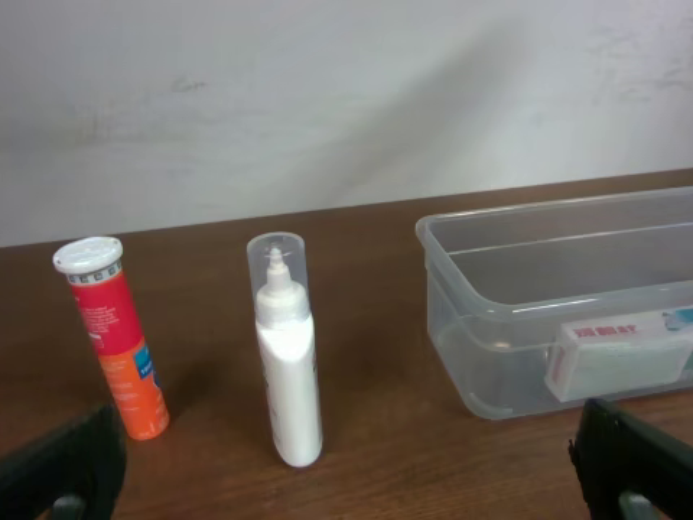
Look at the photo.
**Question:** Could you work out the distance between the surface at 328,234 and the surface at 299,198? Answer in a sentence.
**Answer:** The surface at 299,198 lies at a distance from the surface at 328,234 of about 0.086 m.

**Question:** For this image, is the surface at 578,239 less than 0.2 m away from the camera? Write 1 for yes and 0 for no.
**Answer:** 0

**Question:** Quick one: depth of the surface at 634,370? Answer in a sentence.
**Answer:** In this image, the depth of the surface at 634,370 is roughly 0.303 m.

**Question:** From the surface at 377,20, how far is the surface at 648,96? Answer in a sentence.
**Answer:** The estimated distance from the surface at 648,96 to the surface at 377,20 is 0.419 m.

